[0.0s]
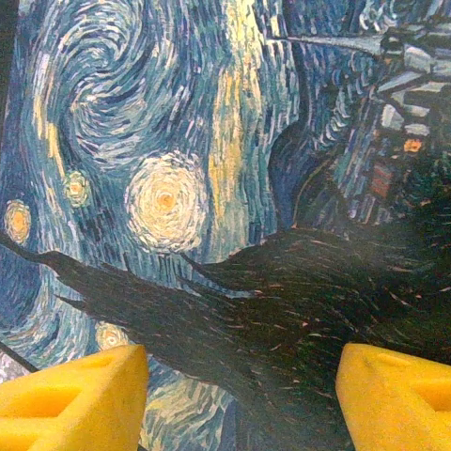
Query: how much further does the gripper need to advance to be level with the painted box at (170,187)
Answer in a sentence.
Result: The painted box at (170,187) is 4.1 centimeters ahead.
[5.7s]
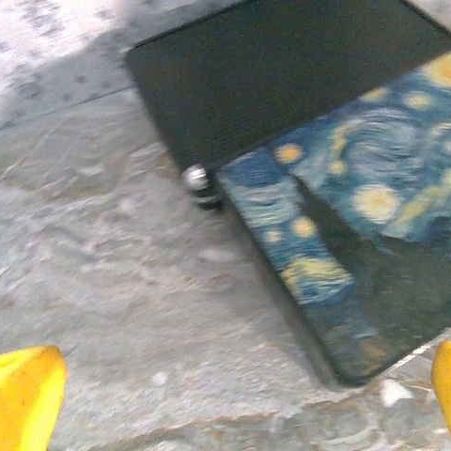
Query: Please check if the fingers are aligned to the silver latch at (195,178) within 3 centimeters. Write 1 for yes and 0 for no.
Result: 0
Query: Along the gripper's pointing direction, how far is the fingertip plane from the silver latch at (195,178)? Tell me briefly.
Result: 22.7 centimeters ahead.
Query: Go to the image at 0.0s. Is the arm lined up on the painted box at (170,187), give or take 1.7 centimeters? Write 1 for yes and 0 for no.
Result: 0
